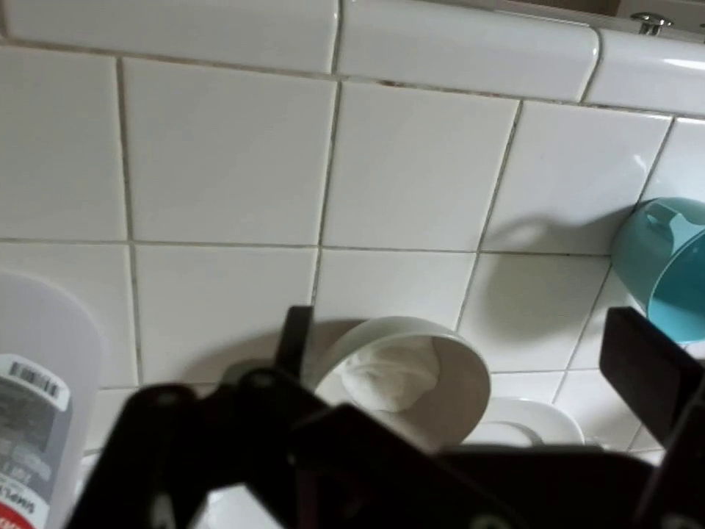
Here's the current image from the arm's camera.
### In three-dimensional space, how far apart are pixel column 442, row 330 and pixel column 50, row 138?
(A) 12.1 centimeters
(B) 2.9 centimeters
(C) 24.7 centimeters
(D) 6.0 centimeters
C

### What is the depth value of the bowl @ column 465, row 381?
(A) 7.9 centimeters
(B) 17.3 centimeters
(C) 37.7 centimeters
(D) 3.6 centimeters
C

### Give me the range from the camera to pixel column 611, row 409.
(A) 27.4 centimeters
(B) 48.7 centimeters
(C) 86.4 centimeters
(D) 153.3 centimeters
B

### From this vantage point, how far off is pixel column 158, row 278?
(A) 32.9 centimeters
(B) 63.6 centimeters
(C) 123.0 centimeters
A

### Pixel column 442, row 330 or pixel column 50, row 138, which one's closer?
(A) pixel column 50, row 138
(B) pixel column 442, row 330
A

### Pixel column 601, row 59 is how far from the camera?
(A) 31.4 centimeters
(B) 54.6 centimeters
A

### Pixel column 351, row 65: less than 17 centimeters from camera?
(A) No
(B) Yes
A

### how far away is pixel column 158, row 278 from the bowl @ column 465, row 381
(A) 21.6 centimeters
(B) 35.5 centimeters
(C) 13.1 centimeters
A

